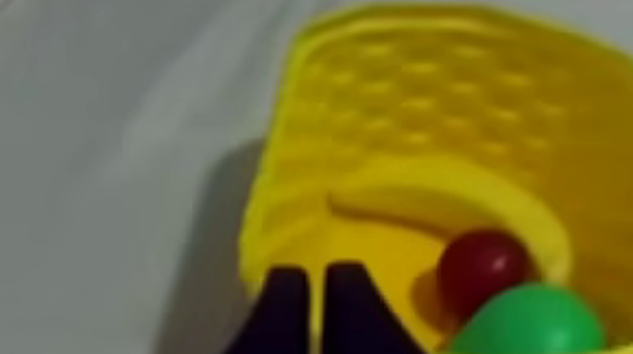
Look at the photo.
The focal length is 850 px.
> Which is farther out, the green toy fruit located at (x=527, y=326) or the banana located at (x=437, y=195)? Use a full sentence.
As for the green toy fruit located at (x=527, y=326) and the banana located at (x=437, y=195), the farther away is the banana.
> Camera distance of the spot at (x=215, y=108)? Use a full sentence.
As far as I can tell, the spot at (x=215, y=108) is 0.564 m from the camera.
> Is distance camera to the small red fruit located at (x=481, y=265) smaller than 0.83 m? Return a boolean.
true
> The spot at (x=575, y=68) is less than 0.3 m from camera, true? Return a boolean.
false
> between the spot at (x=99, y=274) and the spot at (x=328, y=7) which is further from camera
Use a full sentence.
Of the two, the spot at (x=99, y=274) and the spot at (x=328, y=7), the farther is the spot at (x=328, y=7).
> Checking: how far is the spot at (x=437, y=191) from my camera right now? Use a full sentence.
The spot at (x=437, y=191) has a depth from the camera of 0.460 m.
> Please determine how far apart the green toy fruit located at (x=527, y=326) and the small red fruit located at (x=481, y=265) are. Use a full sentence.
The green toy fruit located at (x=527, y=326) and the small red fruit located at (x=481, y=265) sit about 0.058 m from each other.
